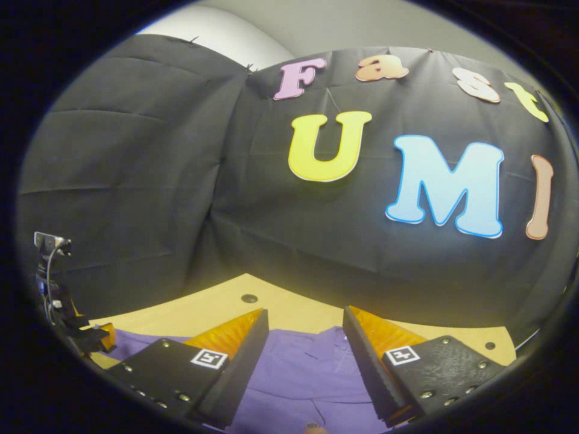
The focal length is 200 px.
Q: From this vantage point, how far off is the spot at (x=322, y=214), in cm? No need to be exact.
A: 63 centimeters
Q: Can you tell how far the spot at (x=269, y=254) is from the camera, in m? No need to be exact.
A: 0.75 meters
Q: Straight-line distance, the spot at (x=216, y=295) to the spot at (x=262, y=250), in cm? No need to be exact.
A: 29 centimeters
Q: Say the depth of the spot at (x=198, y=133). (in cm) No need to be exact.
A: 84 centimeters
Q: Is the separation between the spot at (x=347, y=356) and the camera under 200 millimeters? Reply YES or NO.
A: NO
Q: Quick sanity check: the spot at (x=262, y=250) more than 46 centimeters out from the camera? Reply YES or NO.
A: YES
